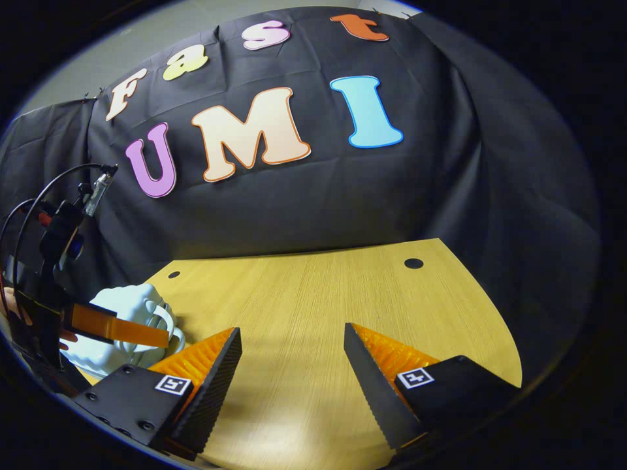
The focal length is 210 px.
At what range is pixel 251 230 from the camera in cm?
72.5

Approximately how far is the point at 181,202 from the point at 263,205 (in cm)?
33.7

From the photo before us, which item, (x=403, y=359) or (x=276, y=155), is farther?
(x=276, y=155)

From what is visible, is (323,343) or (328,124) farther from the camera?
(328,124)

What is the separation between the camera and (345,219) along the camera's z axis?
0.69 m

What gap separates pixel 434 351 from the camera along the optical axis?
279mm

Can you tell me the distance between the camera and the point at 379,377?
0.249ft

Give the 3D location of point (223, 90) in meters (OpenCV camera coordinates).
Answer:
(-0.305, -0.610, 0.546)

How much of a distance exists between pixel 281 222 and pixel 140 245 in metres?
0.76

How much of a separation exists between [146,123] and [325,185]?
0.83 metres

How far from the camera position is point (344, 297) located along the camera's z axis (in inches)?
19.26

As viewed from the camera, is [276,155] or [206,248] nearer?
[276,155]

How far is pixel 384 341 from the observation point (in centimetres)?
11.4

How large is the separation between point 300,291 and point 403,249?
1.223ft

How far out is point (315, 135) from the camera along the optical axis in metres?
0.59

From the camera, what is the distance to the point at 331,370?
29.6cm

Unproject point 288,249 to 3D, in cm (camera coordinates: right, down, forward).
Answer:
(-8.9, 5.7, 74.8)

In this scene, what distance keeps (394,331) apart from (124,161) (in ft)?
4.00

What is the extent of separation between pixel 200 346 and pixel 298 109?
2.330 ft

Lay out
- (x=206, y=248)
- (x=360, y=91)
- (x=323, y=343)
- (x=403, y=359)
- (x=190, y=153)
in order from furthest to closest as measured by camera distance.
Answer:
(x=206, y=248)
(x=190, y=153)
(x=360, y=91)
(x=323, y=343)
(x=403, y=359)

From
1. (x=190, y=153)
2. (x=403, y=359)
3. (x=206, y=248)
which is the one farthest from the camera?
(x=206, y=248)

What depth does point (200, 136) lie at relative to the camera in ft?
1.97

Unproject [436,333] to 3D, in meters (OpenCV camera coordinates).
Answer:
(0.248, 0.211, 0.318)
